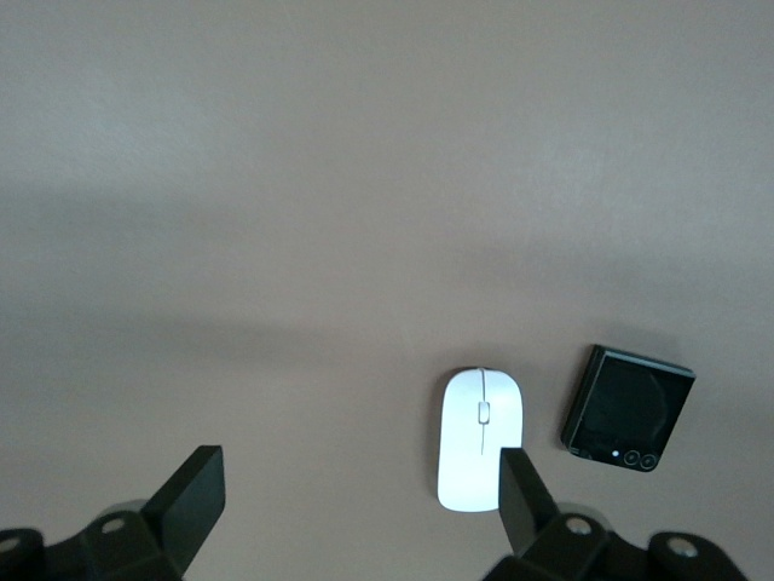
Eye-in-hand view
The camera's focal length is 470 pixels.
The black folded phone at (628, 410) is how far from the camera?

The black folded phone at (628, 410) has a depth from the camera of 34 cm.

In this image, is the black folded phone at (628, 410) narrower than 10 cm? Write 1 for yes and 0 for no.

1

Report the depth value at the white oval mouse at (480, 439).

The camera is separated from the white oval mouse at (480, 439) by 32 cm.

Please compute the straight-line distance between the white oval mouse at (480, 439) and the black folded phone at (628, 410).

The 3D distance between the white oval mouse at (480, 439) and the black folded phone at (628, 410) comes to 11 cm.

